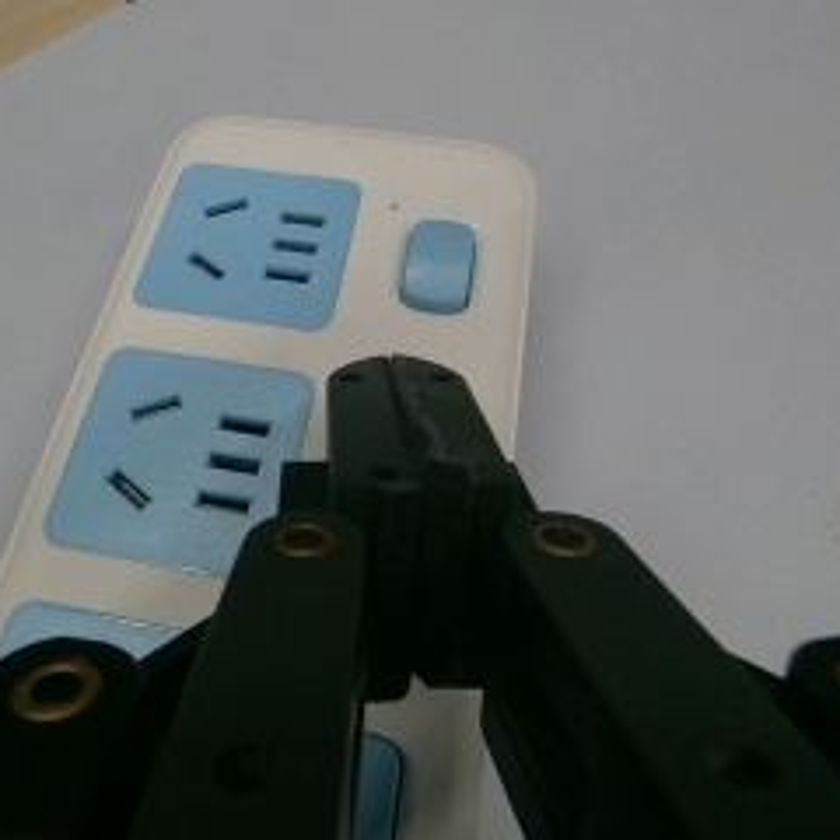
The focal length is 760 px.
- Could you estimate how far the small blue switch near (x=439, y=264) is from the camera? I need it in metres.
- 0.127 m, roughly.
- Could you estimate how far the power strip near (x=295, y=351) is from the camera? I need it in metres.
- 0.122 m, roughly.
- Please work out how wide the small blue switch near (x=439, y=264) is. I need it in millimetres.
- I'd say 12 mm.
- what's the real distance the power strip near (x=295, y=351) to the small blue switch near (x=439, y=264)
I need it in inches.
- 1.1 in
